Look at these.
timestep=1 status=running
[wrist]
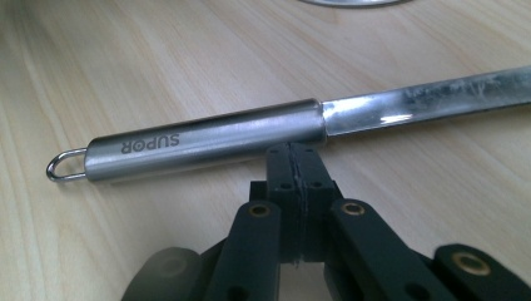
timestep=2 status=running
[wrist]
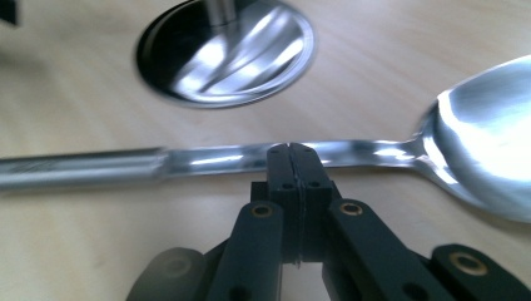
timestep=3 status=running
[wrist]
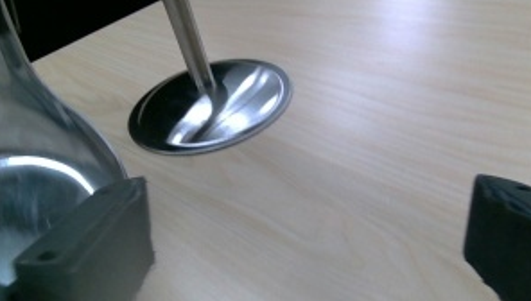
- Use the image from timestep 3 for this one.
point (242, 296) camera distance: 19.5cm
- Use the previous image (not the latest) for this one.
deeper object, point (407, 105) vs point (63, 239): point (407, 105)
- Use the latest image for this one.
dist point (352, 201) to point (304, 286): 6.2cm
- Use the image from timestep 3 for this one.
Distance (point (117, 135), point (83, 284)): 29.7cm
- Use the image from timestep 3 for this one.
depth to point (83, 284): 6.2cm
